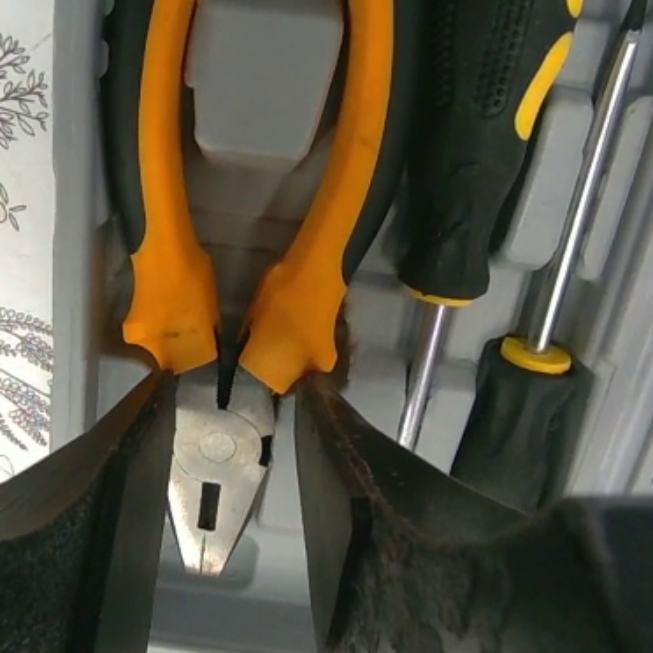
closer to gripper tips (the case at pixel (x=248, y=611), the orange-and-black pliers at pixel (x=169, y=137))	The orange-and-black pliers
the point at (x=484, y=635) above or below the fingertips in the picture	Below
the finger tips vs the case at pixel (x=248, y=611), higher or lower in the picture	Higher
